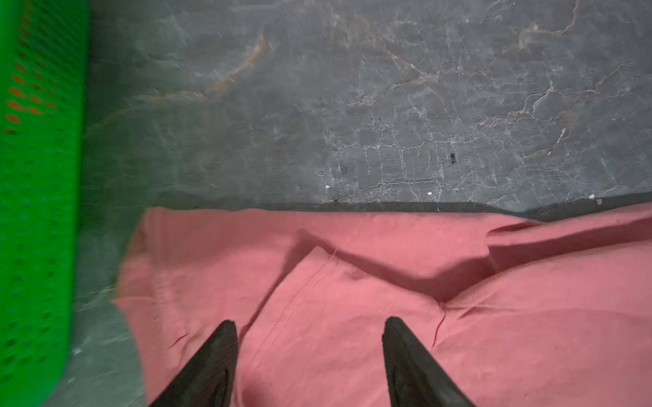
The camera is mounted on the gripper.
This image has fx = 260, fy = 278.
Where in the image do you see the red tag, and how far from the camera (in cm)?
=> Not in frame.
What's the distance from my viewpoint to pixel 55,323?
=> 15.0 cm.
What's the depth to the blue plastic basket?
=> No blue plastic basket in view.
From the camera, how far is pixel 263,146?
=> 21.3 cm.
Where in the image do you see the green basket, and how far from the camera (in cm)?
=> 24,211, 13.4 cm
